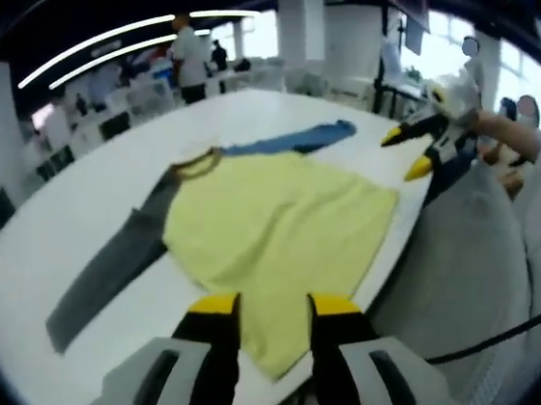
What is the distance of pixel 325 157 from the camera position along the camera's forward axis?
1.553 ft

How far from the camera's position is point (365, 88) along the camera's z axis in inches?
75.66

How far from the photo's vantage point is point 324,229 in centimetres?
30.6

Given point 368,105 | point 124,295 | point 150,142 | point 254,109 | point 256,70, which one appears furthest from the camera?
point 256,70

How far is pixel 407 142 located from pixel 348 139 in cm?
22.4

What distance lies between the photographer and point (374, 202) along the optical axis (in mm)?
341

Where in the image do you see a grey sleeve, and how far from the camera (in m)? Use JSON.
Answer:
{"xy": [110, 271], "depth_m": 0.246}

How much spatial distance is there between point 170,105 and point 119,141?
3.362 feet

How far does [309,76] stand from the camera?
3.016 metres

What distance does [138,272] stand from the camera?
25.3 centimetres

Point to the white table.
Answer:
[71, 242]

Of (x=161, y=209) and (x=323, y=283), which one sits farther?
(x=161, y=209)

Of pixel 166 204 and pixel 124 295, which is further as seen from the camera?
pixel 166 204

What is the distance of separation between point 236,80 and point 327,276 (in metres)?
2.651

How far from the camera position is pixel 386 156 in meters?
0.476

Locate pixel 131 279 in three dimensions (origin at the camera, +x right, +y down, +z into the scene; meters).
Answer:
(-0.211, 0.114, 0.243)

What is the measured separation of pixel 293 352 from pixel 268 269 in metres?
0.113

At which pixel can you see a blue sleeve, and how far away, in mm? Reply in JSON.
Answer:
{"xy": [294, 139], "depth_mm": 543}

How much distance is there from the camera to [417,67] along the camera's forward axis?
220.0 cm

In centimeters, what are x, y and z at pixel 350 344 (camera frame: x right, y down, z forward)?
(3.0, 5.3, 5.9)
